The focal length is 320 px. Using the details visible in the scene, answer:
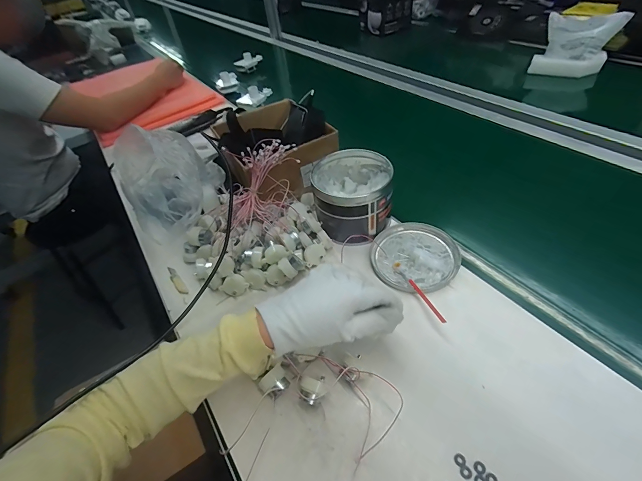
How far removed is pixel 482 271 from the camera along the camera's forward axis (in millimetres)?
453

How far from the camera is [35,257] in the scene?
1.37m

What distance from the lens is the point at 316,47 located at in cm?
130.2

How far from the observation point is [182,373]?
31.2 cm

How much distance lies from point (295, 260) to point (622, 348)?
41.1cm

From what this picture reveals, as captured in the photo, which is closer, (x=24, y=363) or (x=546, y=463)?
(x=546, y=463)

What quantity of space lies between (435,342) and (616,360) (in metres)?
0.20

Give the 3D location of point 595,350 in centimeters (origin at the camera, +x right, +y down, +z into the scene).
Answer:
(31.9, 12.8, 36.6)

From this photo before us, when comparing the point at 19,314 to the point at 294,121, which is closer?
the point at 294,121

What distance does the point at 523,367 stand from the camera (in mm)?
366

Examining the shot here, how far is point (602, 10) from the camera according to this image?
88.0cm

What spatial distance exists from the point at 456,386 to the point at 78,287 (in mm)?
1787

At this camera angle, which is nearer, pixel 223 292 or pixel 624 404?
pixel 624 404

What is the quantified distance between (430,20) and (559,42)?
0.76 meters

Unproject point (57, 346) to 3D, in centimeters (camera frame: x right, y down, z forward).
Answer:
(-130.2, 52.2, 155.9)

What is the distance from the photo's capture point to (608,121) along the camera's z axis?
88.9cm

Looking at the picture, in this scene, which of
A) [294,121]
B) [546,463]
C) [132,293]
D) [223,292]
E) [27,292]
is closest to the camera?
[546,463]

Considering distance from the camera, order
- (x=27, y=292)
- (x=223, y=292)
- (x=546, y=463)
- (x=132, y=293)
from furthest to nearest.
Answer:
(x=27, y=292) → (x=132, y=293) → (x=223, y=292) → (x=546, y=463)

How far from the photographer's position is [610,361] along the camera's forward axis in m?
0.36

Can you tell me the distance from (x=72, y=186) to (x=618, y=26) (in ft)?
5.39

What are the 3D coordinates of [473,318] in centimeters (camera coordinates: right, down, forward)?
(20.0, 10.2, 41.3)

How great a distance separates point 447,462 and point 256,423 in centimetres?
19.9

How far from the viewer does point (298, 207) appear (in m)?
0.55
